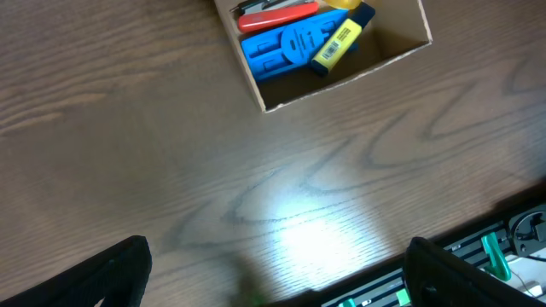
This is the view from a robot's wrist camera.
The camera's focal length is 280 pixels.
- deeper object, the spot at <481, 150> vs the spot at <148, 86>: the spot at <481, 150>
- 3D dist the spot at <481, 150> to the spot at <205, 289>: 46.0 centimetres
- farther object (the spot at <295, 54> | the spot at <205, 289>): the spot at <205, 289>
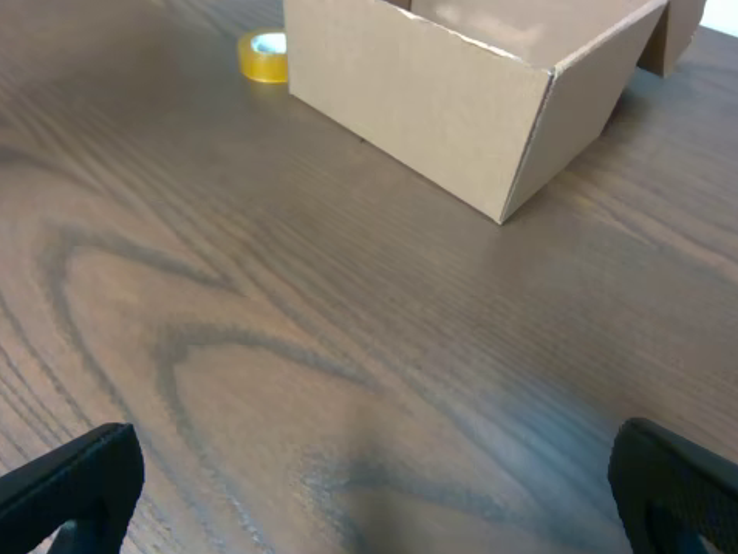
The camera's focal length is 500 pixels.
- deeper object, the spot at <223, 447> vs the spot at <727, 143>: the spot at <727, 143>
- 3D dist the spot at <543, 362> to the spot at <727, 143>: 26.9 centimetres
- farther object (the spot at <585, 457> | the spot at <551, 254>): the spot at <551, 254>
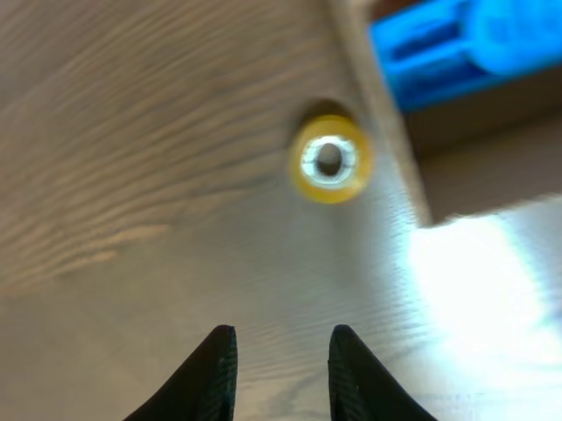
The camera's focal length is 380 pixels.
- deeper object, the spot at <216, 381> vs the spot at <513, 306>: the spot at <513, 306>
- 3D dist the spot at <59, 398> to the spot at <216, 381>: 46.6 centimetres
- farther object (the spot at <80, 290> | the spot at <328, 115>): the spot at <80, 290>
